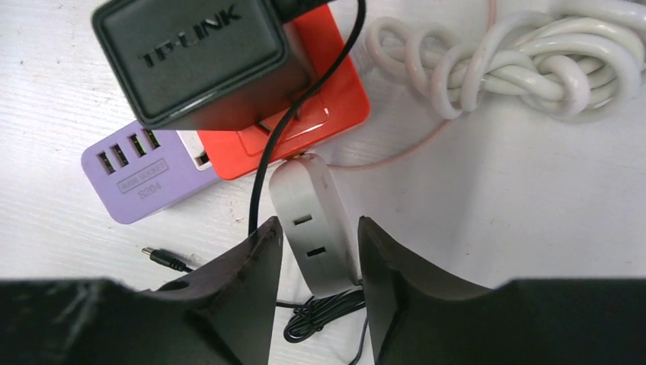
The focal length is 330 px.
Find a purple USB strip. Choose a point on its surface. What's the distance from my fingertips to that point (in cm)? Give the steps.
Where the fingertips would meet: at (320, 224), depth ≈ 14.9 cm
Purple USB strip: at (144, 175), depth ≈ 18.0 cm
Ahead = object depth − fingertip depth = 18.0 − 14.9 = 3.1 cm
Right of the fingertips ≈ -9.7 cm
Down from the fingertips ≈ -2.3 cm
Total distance = √(ahead² + right² + down²) = √(3.1² + (-9.7)² + (-2.3)²) = 10.4 cm
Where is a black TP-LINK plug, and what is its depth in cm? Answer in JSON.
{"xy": [209, 62], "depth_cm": 6.6}
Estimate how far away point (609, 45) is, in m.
0.14
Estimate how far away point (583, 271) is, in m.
0.19
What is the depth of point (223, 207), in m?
0.22
